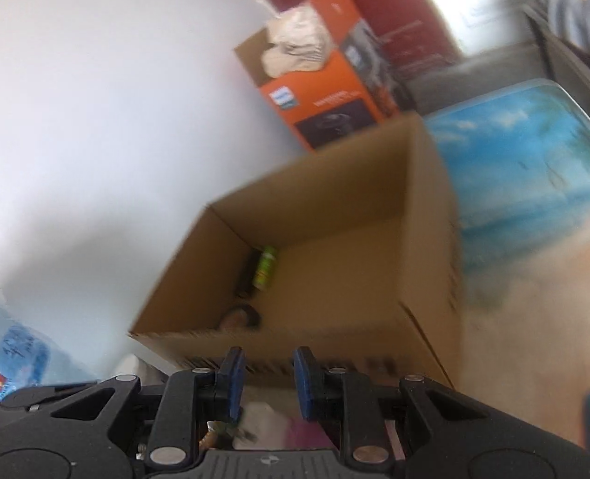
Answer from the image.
* **camera depth of the glossy beach-printed tabletop at (529,179):** 11 inches
* **measured depth of the green cylinder at (264,267):** 17 inches
* **camera-to-spot at (380,179) distance:** 13 inches
* **camera-to-spot at (211,300) distance:** 16 inches
* **the spot at (116,54) observed depth:** 37 inches
* **the spot at (461,290) camera distance:** 10 inches
* **depth to the spot at (191,93):** 46 inches
* **nearest to cam (the spot at (99,425)|the spot at (519,82)):** The spot at (99,425)
